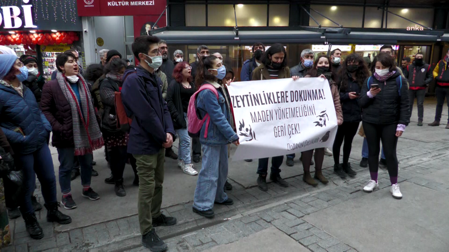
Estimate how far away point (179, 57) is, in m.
7.309
